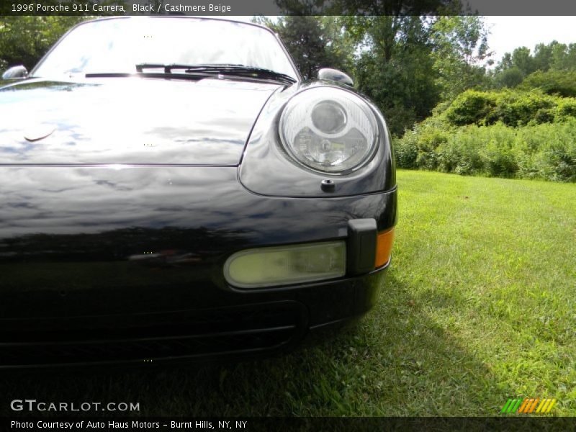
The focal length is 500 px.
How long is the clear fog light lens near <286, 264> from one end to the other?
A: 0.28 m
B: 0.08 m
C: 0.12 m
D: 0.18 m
A

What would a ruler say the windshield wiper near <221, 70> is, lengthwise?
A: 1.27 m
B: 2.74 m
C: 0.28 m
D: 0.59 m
D

